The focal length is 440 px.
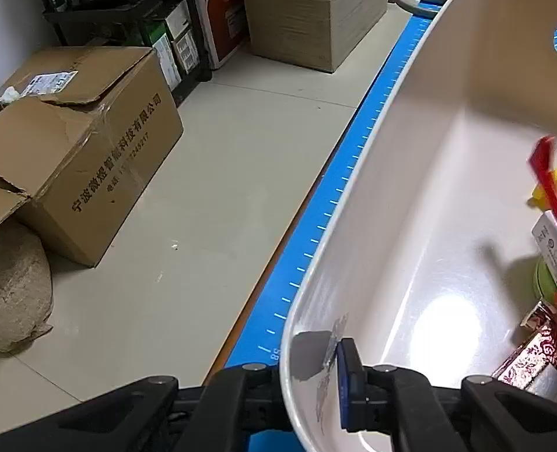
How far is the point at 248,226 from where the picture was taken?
823 millimetres

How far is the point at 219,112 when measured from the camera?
1.006 meters

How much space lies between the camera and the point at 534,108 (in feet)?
0.900

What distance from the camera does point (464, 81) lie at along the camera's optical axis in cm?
26.5

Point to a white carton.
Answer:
[554,249]

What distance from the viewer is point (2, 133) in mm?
665

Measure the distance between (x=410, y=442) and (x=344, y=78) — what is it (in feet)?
3.489

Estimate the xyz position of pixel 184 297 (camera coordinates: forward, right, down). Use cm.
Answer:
(75.8, -17.0, 12.6)

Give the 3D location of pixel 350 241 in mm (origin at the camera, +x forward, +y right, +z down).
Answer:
(127, 21, 5)

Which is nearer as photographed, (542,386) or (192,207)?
(542,386)

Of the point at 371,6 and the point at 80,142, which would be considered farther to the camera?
the point at 371,6

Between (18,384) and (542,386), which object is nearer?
(542,386)

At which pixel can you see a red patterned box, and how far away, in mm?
(537, 359), 175 mm

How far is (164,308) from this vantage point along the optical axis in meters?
0.751

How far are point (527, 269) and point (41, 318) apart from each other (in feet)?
2.646

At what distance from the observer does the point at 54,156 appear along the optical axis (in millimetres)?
657

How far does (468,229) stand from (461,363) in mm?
82

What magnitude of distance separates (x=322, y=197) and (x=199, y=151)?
2.405 ft

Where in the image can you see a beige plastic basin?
(438,56)

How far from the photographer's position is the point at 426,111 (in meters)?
0.189
